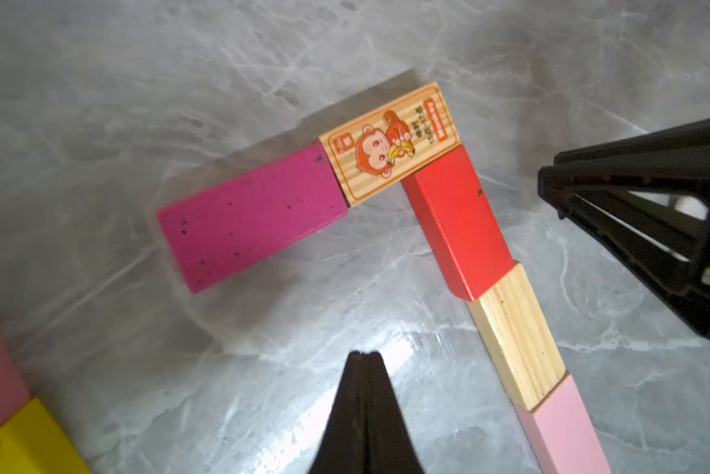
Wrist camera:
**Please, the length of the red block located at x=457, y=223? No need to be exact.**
6 cm

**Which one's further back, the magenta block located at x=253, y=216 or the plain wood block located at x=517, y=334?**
the plain wood block

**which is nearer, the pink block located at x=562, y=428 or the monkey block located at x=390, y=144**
the monkey block

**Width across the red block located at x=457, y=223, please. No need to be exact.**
3 cm

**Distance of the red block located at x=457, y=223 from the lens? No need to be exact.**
14 cm

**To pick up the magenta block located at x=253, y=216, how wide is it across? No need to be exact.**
3 cm

